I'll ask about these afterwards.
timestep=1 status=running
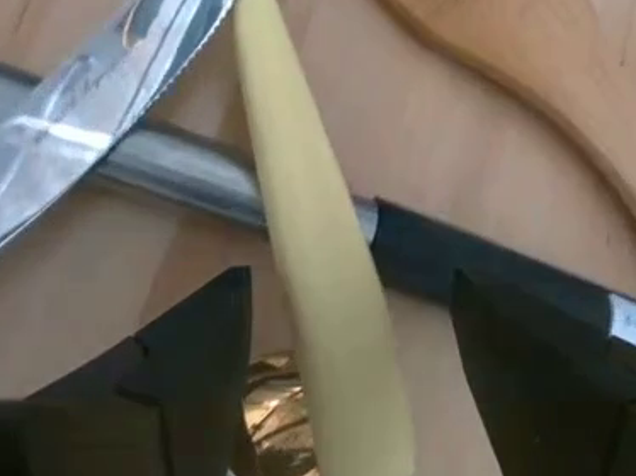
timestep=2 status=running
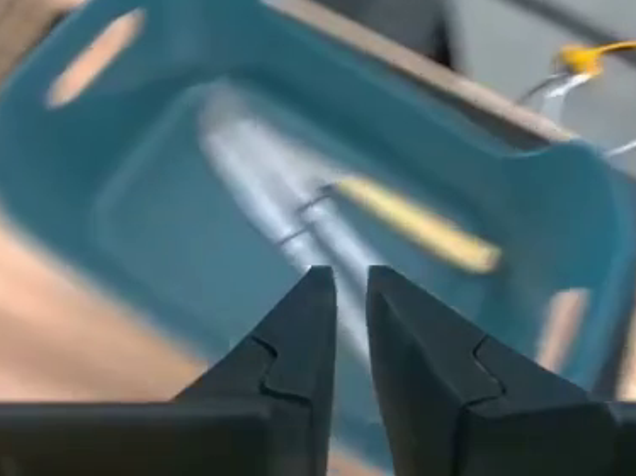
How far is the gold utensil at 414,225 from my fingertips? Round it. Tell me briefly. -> Looks like 26 cm.
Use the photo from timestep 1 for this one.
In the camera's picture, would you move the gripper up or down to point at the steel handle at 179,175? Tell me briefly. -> Up in the wrist-cam view.
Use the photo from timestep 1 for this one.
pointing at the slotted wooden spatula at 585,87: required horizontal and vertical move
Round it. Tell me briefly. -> Move 7 cm to the right and 3 cm up.
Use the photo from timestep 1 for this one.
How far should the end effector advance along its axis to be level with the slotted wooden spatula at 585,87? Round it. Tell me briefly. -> About 6 cm along the axis.
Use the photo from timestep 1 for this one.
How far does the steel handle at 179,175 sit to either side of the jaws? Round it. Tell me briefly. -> Estimate: 4 cm to the left.
